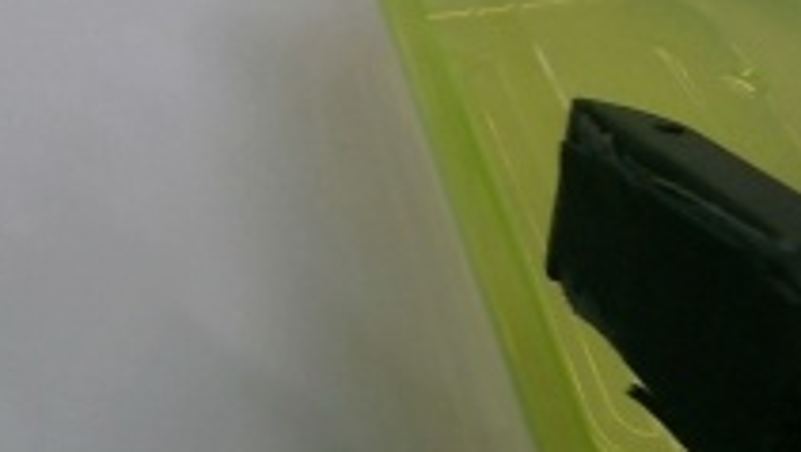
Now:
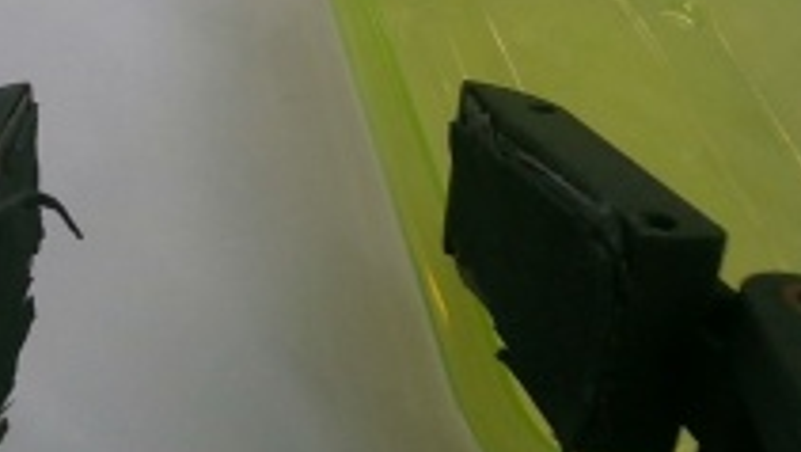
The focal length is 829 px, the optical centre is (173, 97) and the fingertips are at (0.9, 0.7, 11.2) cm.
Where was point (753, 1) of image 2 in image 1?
[798, 59]
